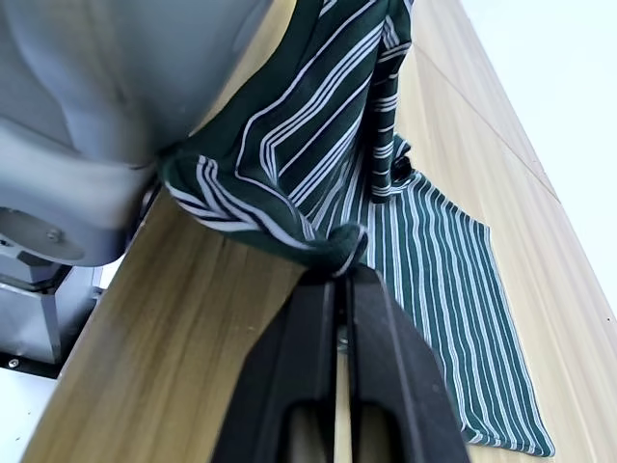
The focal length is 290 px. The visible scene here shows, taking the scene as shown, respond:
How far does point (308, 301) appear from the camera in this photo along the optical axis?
73mm

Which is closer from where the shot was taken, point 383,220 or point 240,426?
point 240,426

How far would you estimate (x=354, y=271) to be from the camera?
79mm

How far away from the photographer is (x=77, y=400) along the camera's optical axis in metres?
0.111

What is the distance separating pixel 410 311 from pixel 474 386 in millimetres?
82

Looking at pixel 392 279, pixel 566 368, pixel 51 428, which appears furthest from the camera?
pixel 566 368

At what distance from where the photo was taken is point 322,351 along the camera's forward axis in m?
0.063

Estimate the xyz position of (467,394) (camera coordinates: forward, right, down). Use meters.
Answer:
(0.230, 0.119, 0.116)

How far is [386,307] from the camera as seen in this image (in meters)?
0.069

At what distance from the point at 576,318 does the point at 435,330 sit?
0.380 m

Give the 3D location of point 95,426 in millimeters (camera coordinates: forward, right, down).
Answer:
(111, -84, 68)

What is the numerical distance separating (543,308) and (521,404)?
19.3 cm

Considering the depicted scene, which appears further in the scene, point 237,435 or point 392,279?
point 392,279

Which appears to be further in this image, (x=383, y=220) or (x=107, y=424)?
(x=383, y=220)

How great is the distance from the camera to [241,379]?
6.2 centimetres

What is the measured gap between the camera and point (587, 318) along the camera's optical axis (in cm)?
49.4

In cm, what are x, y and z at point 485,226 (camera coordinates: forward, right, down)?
(39.0, 22.5, -2.8)

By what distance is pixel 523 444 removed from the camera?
23.9cm

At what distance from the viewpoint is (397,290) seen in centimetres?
23.7

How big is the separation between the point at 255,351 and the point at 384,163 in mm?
218

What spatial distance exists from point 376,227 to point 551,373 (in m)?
0.279

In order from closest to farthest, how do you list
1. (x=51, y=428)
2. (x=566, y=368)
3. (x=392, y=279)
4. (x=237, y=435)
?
1. (x=237, y=435)
2. (x=51, y=428)
3. (x=392, y=279)
4. (x=566, y=368)

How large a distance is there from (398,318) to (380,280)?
12mm
